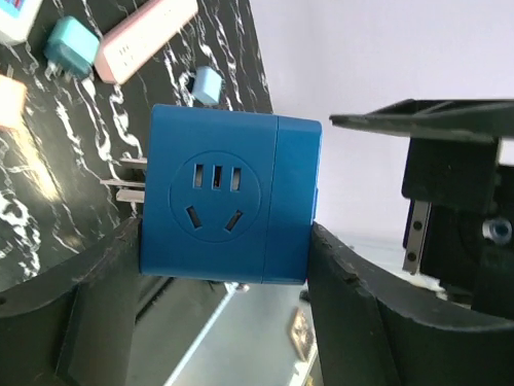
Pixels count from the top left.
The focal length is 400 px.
> Depth of the blue cube plug at (x=230, y=183) from the viewer? Round it. Answer in a sentence.
The camera's distance to the blue cube plug at (x=230, y=183) comes out to 13 cm.
> Determine whether the blue cube plug at (x=230, y=183) is narrower than 3.1 cm. Write 1 for yes and 0 for no.
0
